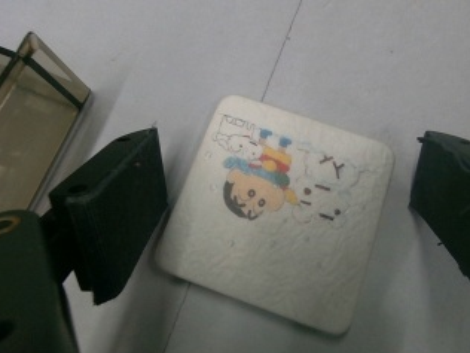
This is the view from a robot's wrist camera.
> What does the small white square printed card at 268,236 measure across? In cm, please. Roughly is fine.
Just about 6 cm.
